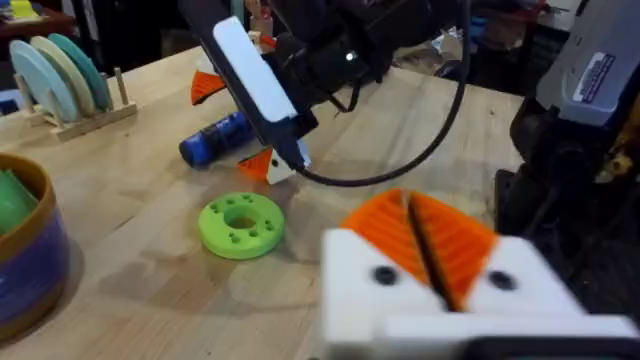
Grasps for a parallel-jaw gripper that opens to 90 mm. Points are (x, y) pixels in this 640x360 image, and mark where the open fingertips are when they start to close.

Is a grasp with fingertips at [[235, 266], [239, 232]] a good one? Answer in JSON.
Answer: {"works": true}

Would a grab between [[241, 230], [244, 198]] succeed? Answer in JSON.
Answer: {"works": true}

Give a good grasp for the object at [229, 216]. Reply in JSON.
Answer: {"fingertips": [[237, 227], [273, 264]]}

